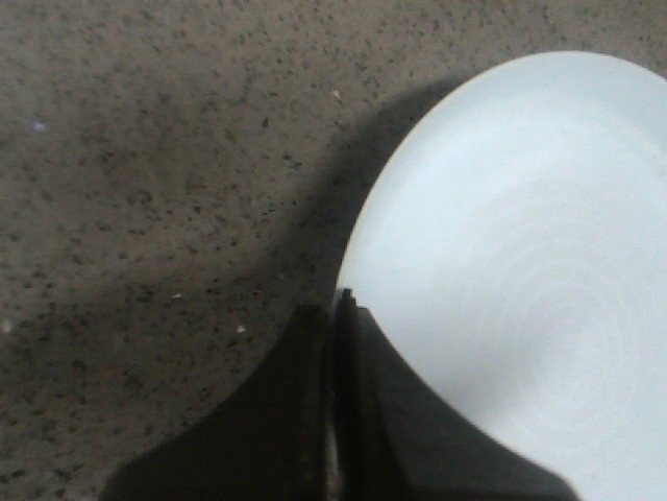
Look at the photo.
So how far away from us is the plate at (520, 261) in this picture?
178 millimetres or so.
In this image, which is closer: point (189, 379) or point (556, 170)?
Point (189, 379) sits closer.
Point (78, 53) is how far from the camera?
Roughly 161 millimetres from the viewpoint.
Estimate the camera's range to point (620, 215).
Close to 195 millimetres.
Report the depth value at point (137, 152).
It's 160 millimetres away.
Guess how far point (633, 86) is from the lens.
It's roughly 185 millimetres from the lens.
